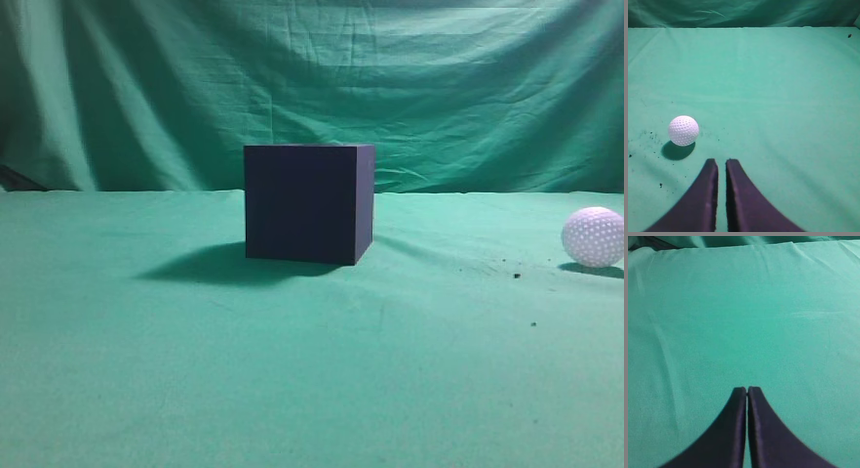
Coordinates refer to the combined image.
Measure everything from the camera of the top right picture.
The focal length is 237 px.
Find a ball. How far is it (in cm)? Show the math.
Location: (684, 130)
Edges: (668, 131), (699, 131)
Apparent span = 699 - 668 = 31 px
Actual span ≈ 3.8 cm
Distance = focal length · actual span / apparent span = 237 · 3.8 / 31 = 29.1 cm
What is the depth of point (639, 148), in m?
0.313
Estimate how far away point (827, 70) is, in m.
0.444
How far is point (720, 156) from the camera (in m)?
0.293
